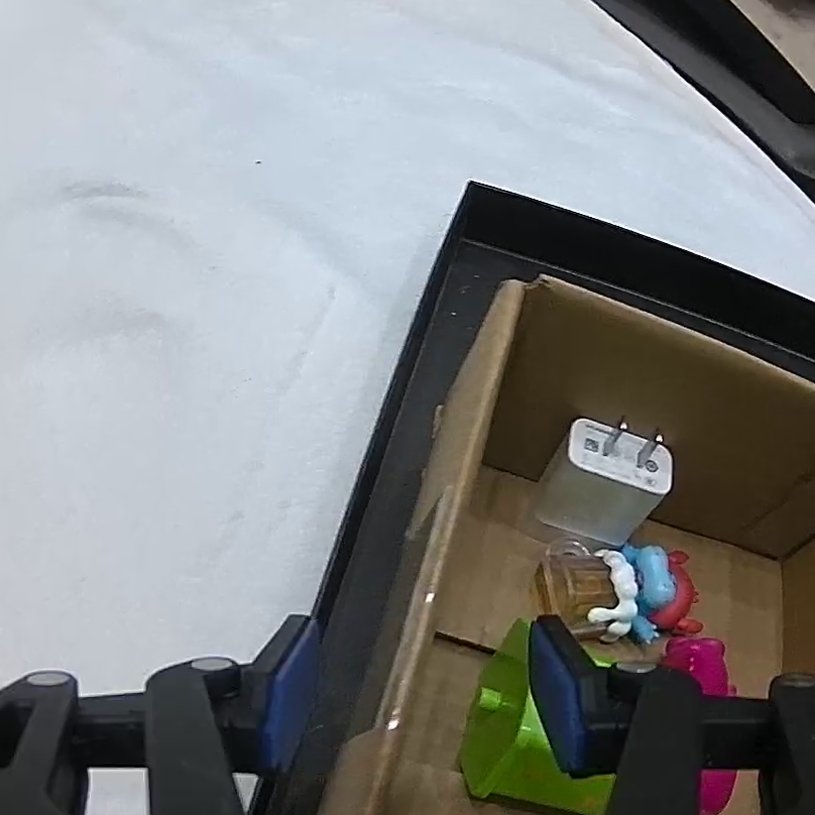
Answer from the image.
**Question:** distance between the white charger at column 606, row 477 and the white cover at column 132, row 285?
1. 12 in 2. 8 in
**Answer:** 2. 8 in

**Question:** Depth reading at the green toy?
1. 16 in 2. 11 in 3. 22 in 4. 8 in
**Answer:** 4. 8 in

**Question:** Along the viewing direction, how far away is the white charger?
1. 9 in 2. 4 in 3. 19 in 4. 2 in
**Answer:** 1. 9 in

